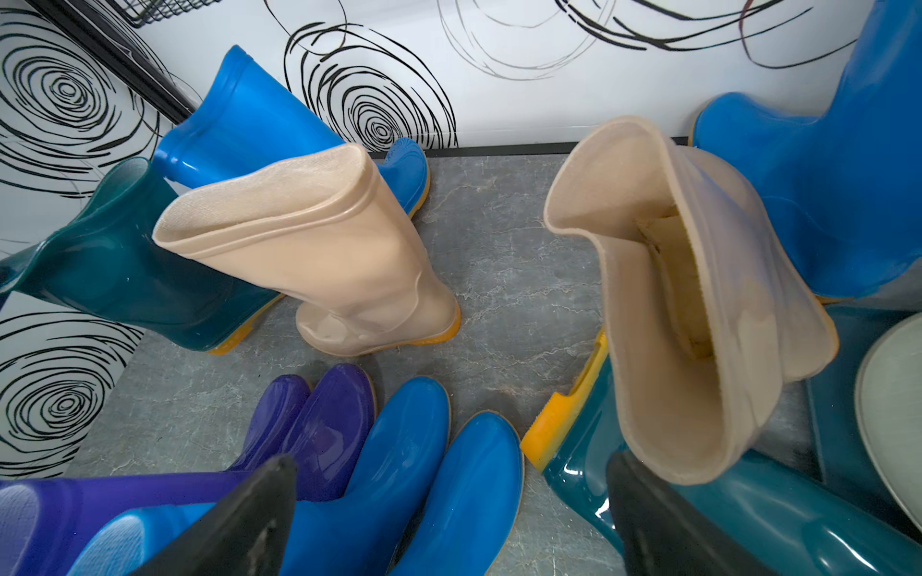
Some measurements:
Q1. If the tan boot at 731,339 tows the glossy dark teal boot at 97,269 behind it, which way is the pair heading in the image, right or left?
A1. Right.

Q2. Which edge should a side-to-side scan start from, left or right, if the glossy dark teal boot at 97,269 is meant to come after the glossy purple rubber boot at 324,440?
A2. Right.

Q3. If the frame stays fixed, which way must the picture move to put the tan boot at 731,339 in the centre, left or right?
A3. Left.

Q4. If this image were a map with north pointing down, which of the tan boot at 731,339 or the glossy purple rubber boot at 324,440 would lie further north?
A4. The glossy purple rubber boot.

